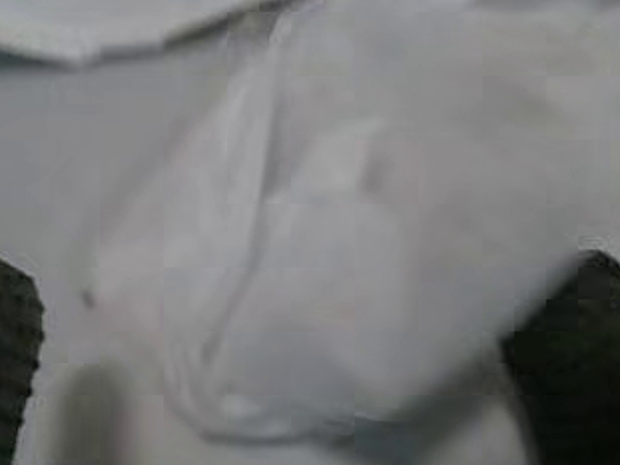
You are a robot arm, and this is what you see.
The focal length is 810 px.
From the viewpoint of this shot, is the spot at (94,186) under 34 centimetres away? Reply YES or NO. YES
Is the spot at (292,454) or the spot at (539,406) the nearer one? spot at (539,406)
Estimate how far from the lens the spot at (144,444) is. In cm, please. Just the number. 10.9
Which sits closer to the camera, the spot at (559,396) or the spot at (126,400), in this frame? spot at (559,396)
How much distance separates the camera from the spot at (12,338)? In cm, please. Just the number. 9.7
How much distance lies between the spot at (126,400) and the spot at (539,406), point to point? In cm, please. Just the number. 5.9
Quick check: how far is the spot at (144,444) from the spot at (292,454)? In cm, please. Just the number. 2.1
